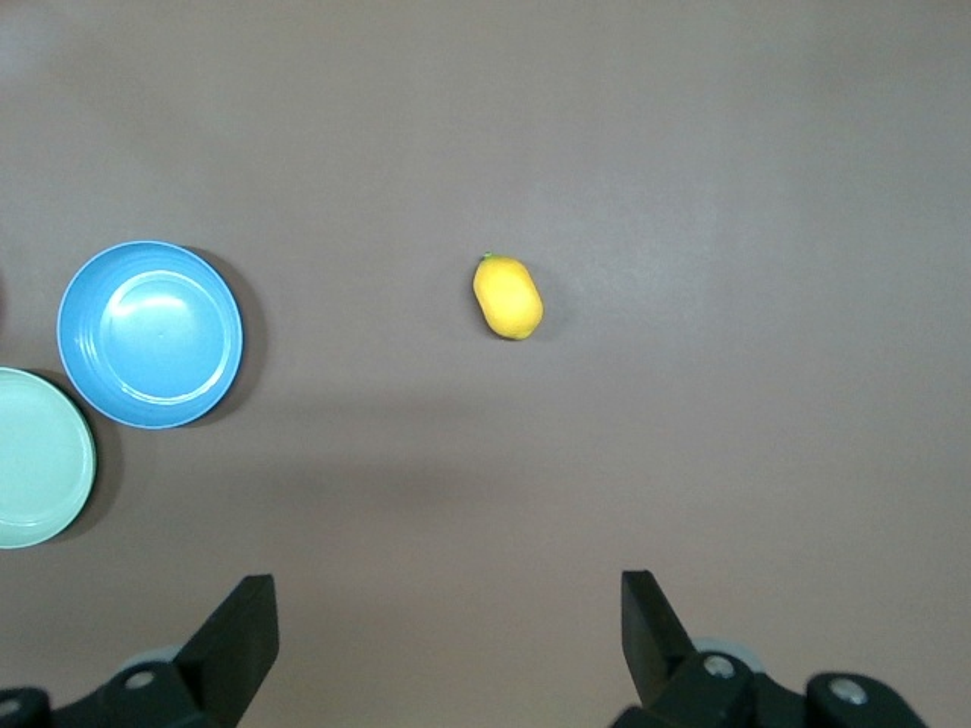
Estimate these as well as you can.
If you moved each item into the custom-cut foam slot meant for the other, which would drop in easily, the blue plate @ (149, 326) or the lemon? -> The lemon.
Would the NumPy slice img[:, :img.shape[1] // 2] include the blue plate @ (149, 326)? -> Yes.
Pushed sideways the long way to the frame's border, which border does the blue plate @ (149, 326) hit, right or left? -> Right.
